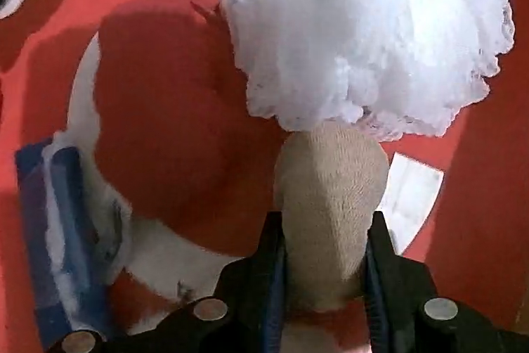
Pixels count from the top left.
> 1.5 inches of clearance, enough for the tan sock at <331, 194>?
Yes.
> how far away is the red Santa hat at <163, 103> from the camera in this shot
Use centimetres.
13.9 centimetres from the camera.
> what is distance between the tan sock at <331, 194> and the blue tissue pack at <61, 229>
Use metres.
Roughly 0.081 metres.
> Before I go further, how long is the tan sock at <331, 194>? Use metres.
I'd say 0.046 metres.
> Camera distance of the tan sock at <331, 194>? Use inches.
About 4.0 inches.
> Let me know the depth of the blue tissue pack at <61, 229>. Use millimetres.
It's 109 millimetres away.
